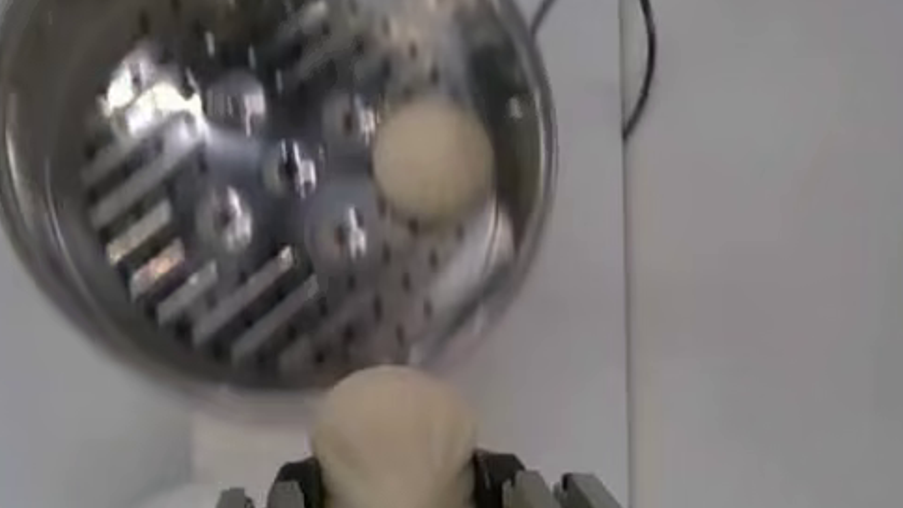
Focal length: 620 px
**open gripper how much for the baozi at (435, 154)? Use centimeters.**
7.4 centimeters

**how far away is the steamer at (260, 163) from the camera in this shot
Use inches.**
15.0 inches

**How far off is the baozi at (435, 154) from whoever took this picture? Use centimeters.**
36.7 centimeters

